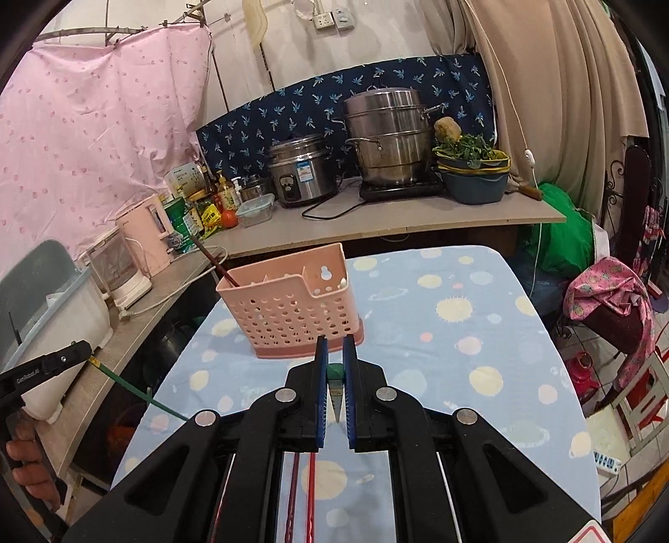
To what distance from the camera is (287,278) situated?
32.3 cm

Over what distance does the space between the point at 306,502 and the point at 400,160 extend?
843 millimetres

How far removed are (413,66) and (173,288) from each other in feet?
4.001

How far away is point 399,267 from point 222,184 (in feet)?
3.097

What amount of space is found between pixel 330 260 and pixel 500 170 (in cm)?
57.6

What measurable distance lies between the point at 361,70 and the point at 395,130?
1.566ft

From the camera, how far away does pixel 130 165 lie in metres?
0.723

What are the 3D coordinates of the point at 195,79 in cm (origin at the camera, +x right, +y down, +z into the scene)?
(-73.5, -105.4, 89.1)

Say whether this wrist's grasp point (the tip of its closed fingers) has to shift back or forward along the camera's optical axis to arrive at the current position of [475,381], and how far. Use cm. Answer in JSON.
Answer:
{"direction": "forward", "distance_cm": 14.9}

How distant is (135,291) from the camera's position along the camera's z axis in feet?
1.939

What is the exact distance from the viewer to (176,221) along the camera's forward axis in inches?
32.15

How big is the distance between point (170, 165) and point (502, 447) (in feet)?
4.665

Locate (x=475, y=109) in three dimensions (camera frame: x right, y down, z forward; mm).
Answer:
(563, -696, 768)

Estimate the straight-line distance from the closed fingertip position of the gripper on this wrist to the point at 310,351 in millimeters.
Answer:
279

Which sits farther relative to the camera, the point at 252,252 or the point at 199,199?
the point at 199,199

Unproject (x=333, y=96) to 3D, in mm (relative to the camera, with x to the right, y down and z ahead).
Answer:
(-13, -804, 924)

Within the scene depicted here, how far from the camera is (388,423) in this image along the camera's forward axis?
6.5 cm

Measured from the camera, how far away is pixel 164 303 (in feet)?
1.764

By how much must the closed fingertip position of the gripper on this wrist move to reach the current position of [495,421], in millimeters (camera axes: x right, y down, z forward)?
(182, 126, 95)

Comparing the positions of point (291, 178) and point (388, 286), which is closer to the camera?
point (388, 286)

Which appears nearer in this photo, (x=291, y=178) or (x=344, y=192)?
(x=291, y=178)

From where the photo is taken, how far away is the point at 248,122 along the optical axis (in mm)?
1041

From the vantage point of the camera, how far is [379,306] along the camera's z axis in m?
0.451

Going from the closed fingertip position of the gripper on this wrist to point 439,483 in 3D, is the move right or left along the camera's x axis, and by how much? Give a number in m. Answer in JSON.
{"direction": "right", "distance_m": 0.021}

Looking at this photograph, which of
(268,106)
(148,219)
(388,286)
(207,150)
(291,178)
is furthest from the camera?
(207,150)

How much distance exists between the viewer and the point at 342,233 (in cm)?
68.1

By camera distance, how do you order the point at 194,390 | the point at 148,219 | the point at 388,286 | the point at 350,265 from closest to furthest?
the point at 194,390 → the point at 388,286 → the point at 350,265 → the point at 148,219
